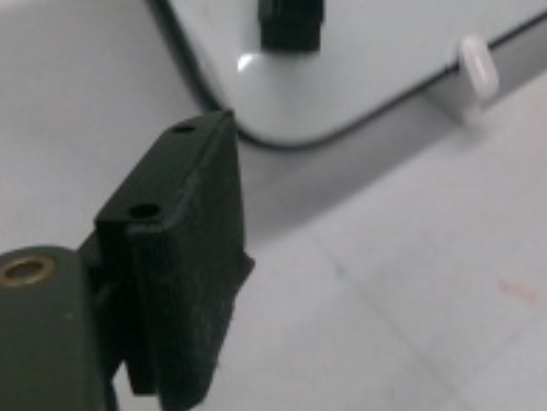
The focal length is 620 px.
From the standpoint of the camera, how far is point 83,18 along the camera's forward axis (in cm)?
26.8

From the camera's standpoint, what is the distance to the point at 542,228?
0.202 m

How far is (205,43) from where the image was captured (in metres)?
0.170

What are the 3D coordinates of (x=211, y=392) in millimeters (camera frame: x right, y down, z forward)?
(-16, 51, 171)

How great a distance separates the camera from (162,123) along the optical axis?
23.3cm

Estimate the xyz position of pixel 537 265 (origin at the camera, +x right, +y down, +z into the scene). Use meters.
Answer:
(0.087, 0.020, 0.193)

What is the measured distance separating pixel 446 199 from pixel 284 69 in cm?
7.4

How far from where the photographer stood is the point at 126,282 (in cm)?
8.5

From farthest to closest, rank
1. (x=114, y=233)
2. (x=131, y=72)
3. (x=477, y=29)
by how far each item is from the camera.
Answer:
(x=131, y=72), (x=477, y=29), (x=114, y=233)

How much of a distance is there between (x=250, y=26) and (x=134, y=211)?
0.104 m

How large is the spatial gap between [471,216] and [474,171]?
0.069ft

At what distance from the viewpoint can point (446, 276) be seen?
0.192 metres

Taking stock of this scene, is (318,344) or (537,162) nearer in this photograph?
(318,344)

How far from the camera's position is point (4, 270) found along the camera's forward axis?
82 mm

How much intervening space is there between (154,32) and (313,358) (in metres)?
0.155

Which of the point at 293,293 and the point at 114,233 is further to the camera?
the point at 293,293

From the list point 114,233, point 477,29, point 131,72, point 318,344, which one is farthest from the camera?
point 131,72

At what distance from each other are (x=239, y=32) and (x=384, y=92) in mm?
52

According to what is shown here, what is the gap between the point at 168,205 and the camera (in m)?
0.084

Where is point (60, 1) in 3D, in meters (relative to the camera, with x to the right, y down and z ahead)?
(-0.086, -0.084, 0.274)

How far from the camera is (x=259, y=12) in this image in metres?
0.174

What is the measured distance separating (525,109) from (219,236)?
0.594 ft
